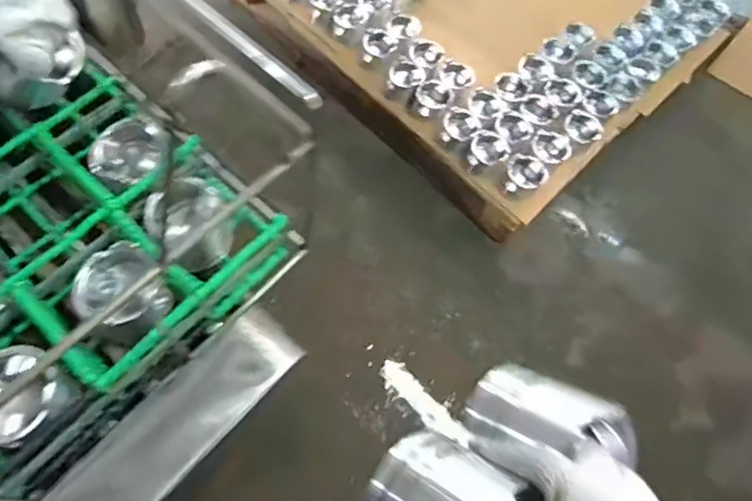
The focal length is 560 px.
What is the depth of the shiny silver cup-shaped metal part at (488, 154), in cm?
141.3
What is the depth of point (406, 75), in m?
1.470
